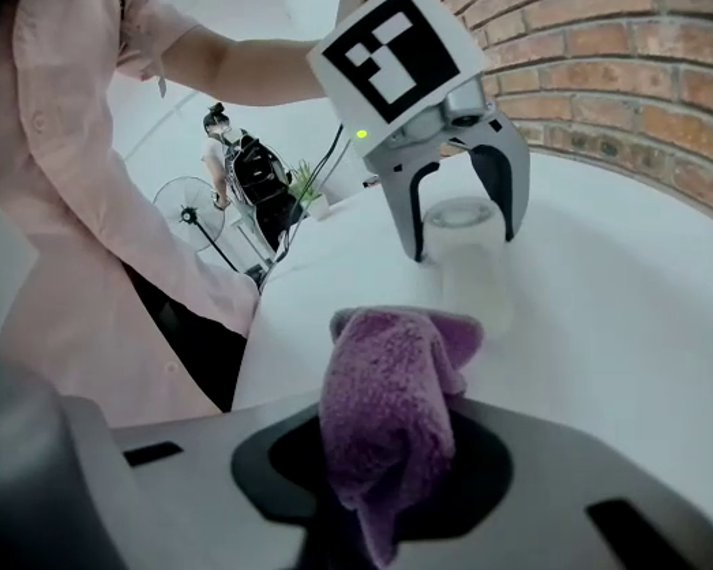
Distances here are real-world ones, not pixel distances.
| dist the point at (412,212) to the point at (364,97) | 9.7 cm |
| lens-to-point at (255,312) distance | 28.1 cm |
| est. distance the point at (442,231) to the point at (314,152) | 217.2 cm |
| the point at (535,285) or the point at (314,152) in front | The point at (535,285) |
